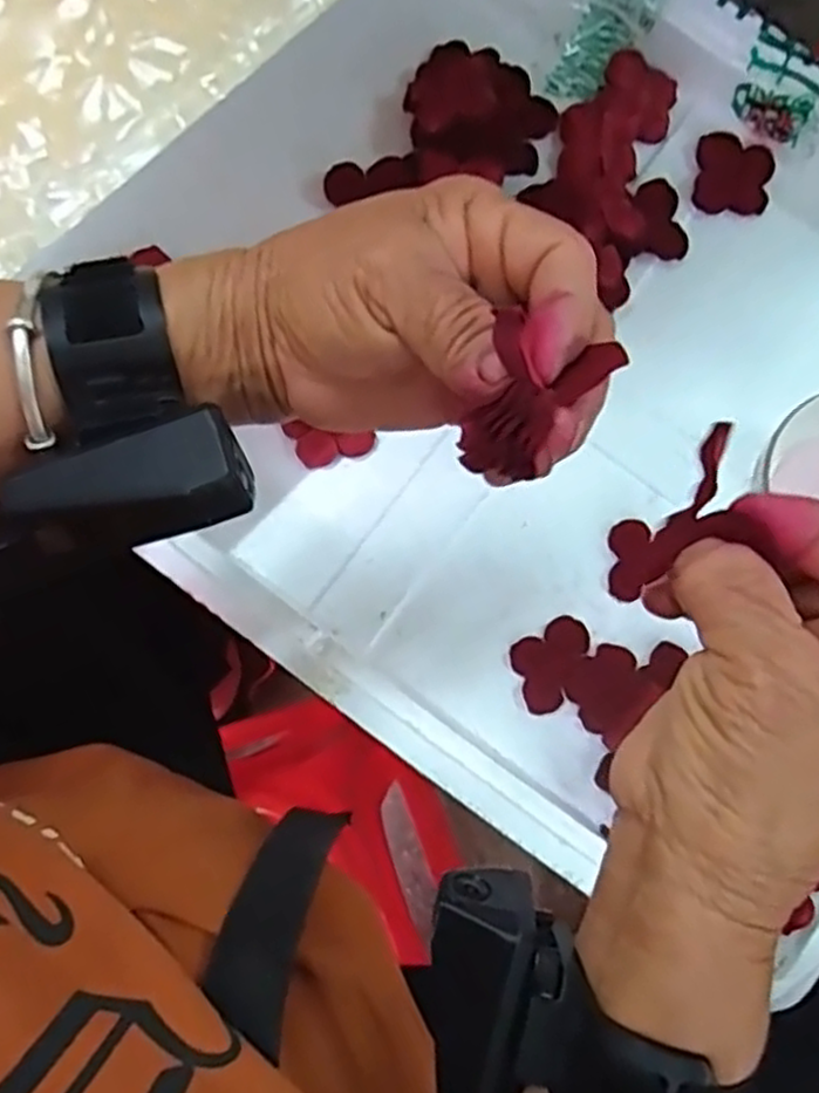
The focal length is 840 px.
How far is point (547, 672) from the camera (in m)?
0.482
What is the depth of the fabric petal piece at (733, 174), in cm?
52.1
